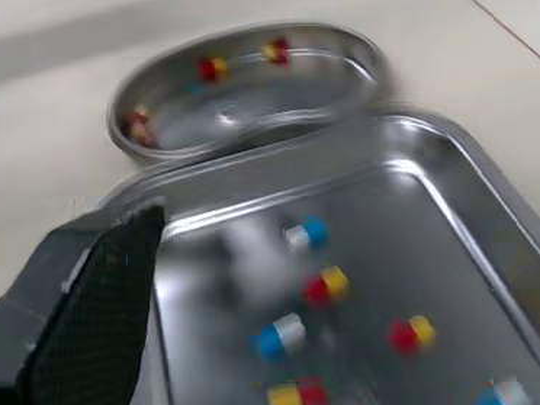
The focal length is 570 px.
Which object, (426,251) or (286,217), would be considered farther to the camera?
(286,217)

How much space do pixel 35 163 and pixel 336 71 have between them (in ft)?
0.667

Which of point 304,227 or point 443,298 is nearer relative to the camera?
point 443,298

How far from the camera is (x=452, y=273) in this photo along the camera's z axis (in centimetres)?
27.0

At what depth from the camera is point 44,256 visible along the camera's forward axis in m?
0.073

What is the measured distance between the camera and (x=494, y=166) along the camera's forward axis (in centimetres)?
28.2

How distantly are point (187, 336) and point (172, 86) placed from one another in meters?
0.188

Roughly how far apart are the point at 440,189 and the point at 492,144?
0.050 metres

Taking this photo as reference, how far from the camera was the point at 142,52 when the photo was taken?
1.415 ft

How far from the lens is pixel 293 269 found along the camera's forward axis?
28.5 cm

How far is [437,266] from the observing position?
0.274 m

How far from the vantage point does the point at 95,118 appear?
1.262ft

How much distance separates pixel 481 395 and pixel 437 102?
0.188m

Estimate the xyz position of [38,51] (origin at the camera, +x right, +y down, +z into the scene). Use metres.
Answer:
(-0.182, -0.119, 0.452)

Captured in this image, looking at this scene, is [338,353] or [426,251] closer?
[338,353]

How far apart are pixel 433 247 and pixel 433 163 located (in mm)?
51

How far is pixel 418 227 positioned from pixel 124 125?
0.185m

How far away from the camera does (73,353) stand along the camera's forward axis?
0.067m

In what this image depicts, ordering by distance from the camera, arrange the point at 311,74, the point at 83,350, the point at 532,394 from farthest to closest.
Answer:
the point at 311,74 > the point at 532,394 > the point at 83,350

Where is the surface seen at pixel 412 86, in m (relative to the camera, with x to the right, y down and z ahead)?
(0.094, -0.076, 0.363)

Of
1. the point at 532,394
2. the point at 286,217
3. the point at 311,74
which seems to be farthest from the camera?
the point at 311,74

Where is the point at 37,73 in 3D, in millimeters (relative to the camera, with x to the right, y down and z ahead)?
(-174, -97, 431)

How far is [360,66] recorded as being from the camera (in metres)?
0.382
